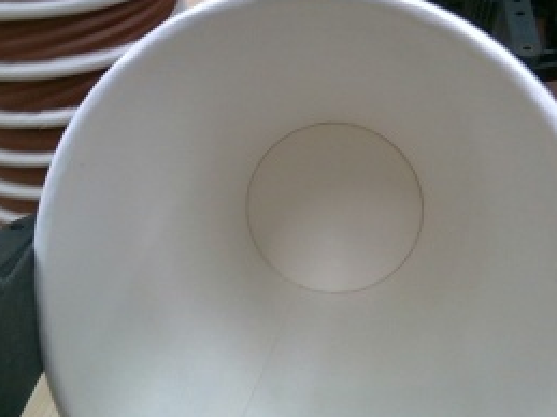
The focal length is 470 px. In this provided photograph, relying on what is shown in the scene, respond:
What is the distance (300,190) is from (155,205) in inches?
1.59

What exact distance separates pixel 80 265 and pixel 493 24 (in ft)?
0.655

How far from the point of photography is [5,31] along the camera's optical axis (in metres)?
0.107

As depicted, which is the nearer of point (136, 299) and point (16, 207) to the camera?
point (136, 299)

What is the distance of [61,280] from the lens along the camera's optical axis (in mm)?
67

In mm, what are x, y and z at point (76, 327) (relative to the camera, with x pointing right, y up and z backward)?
(-31, -18, -70)

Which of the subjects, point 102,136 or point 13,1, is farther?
point 13,1

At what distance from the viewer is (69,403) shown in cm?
6.7

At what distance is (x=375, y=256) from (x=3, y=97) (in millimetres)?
105

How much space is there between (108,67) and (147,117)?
0.072 metres

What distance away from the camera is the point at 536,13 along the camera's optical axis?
205 mm

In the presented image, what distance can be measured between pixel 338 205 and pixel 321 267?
0.054 feet

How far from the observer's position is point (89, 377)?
7.0 cm

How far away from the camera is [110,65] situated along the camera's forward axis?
0.403ft

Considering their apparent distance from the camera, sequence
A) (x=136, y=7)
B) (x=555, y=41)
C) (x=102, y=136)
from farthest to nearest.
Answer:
(x=555, y=41)
(x=136, y=7)
(x=102, y=136)

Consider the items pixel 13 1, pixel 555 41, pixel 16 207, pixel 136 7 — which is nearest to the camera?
pixel 13 1

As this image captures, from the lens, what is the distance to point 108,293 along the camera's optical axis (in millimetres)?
75

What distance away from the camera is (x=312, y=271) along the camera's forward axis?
0.382 ft

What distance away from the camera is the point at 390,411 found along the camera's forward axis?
81 mm

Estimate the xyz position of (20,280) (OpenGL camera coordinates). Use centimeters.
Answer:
(-3.6, -1.0, -6.2)

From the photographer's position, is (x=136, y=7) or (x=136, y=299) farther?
(x=136, y=7)

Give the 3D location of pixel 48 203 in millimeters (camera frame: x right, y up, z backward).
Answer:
(-32, 1, -63)

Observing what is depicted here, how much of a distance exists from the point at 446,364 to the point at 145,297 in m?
0.052
